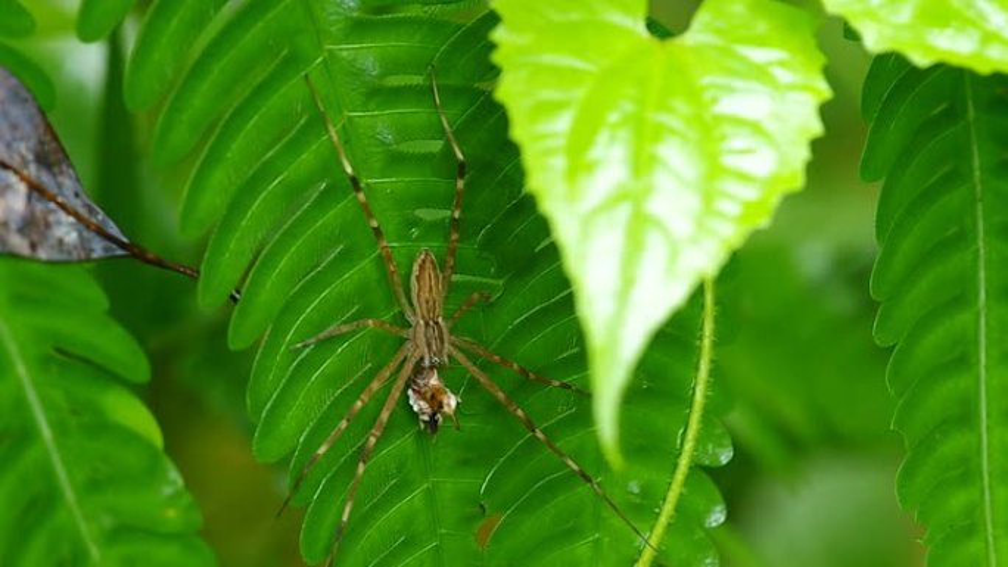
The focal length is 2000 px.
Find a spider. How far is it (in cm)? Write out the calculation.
Pixel: (426, 342)
Edge pixels: (307, 77), (643, 541)
Size in pixels = √((643 - 307)² + (541 - 77)²) = 573 px
Real size ≈ 6.2 cm
Distance from the camera = focal length × real size / size in pixels = 2000 × 6.2 / 573 = 21.6 cm
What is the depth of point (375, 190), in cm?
21.2
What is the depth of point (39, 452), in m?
0.203
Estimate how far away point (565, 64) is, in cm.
17.5
